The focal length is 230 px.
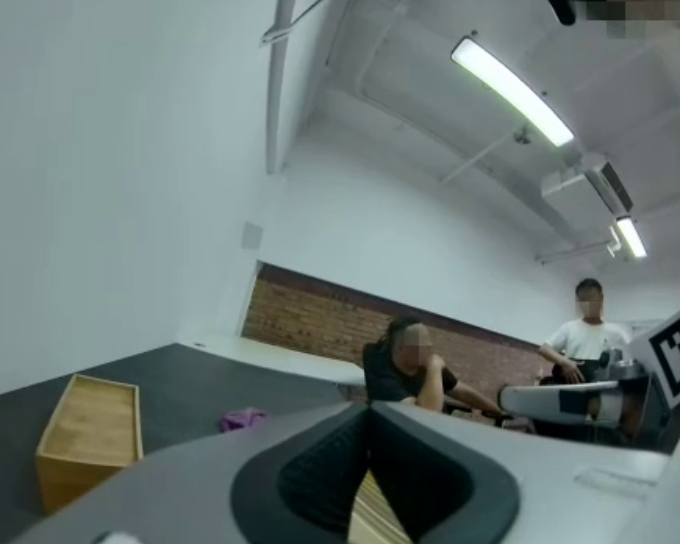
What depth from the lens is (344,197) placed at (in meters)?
2.231

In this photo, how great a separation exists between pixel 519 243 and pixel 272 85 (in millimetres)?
3521

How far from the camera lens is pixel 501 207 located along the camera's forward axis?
2.688 m

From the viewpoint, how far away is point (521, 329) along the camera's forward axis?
103.84 inches

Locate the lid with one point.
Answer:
[93,441]

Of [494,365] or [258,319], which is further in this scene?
[494,365]

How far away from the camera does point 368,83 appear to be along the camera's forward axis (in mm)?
1966

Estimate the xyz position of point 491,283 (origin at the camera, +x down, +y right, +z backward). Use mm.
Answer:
(126, 1885, -2582)

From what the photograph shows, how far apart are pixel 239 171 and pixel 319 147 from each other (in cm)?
127.6

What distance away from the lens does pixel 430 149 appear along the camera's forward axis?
228.8cm

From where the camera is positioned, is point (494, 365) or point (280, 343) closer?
point (280, 343)

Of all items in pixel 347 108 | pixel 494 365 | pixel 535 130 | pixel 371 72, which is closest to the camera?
pixel 535 130

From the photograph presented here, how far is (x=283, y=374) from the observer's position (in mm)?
1038

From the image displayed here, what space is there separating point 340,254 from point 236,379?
1.505 metres

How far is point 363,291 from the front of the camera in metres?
2.140

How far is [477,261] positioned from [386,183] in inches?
56.39

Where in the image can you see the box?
[380, 535]

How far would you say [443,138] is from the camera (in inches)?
88.97

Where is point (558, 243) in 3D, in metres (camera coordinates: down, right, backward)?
(-0.530, 3.435, -2.825)
